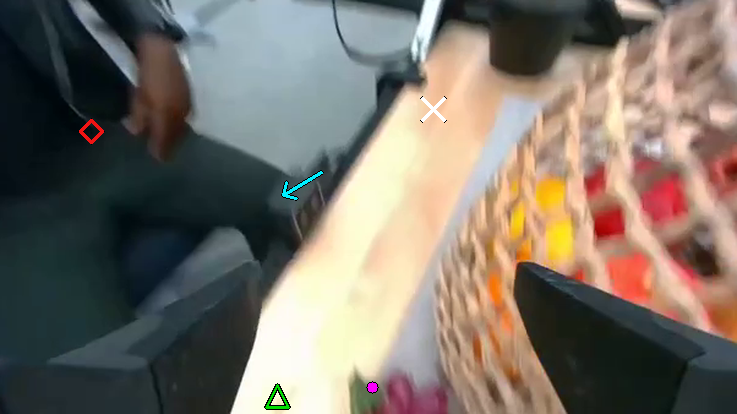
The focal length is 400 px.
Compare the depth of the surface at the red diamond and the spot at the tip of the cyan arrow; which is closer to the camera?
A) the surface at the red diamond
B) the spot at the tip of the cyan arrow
B) the spot at the tip of the cyan arrow
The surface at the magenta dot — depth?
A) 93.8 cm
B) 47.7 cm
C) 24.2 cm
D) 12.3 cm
C) 24.2 cm
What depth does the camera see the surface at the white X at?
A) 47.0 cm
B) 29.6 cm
A) 47.0 cm
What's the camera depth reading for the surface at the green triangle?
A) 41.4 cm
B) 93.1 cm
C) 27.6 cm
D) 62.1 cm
C) 27.6 cm
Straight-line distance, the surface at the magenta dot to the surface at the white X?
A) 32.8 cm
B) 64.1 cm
A) 32.8 cm
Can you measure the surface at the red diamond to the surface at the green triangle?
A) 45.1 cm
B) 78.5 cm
A) 45.1 cm
